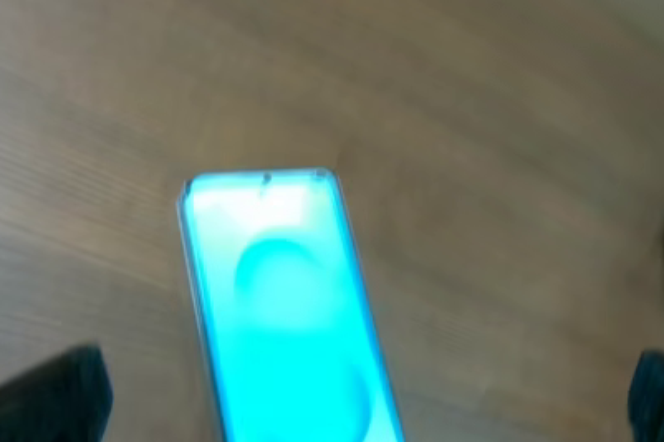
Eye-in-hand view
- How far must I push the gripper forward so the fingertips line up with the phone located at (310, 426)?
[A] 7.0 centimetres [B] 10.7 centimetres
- [A]
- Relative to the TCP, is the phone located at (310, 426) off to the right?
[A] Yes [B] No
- [B]
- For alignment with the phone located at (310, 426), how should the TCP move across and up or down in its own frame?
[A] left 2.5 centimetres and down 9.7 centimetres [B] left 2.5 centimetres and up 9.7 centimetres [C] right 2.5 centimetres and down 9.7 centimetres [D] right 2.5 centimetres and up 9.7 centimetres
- [A]
